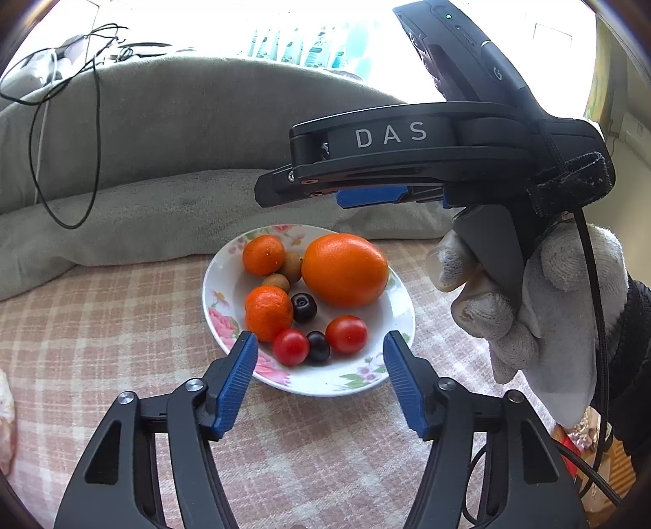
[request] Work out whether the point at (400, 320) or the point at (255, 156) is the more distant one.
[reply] the point at (255, 156)
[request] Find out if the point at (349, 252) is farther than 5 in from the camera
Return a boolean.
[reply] true
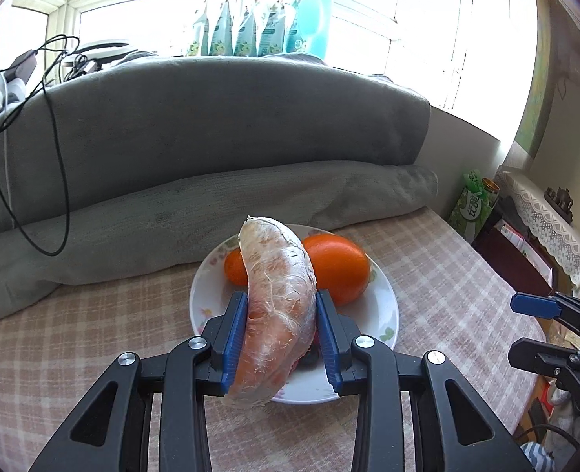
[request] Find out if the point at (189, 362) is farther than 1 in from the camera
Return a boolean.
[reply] true
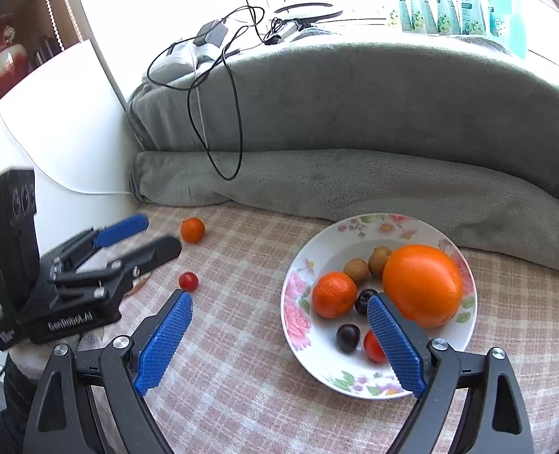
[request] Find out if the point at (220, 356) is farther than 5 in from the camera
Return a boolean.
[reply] true
